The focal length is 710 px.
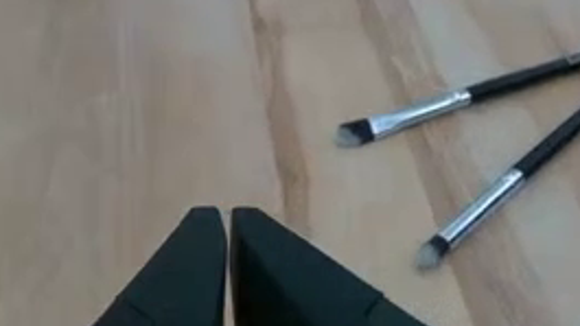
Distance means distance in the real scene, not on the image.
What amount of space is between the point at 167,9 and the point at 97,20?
34 mm

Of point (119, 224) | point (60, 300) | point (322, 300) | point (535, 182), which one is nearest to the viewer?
point (322, 300)

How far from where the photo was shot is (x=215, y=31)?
1.045 ft

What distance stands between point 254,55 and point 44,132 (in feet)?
0.31

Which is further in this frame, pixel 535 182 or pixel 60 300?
pixel 535 182

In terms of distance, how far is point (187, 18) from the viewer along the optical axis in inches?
12.79

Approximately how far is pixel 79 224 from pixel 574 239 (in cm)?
16.1

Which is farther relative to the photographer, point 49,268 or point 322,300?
point 49,268

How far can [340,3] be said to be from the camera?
1.103 ft

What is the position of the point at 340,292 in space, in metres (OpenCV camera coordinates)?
(0.005, 0.013, 0.078)

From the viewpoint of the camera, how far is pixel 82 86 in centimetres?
28.9

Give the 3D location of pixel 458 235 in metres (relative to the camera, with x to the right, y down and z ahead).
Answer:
(0.052, 0.022, 0.243)

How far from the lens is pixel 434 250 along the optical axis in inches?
9.40

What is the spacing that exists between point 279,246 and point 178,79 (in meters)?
0.21

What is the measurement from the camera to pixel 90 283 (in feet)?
0.73

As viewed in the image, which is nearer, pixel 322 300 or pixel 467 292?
pixel 322 300

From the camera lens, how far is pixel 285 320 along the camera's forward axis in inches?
2.98

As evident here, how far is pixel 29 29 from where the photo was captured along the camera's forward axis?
0.32 m

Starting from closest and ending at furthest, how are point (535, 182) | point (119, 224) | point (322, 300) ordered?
point (322, 300) < point (119, 224) < point (535, 182)

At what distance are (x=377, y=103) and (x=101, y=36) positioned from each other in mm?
126

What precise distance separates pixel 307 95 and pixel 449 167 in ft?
0.20

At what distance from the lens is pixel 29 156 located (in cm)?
26.0

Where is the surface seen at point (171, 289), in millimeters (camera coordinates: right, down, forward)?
(-13, 13, 75)
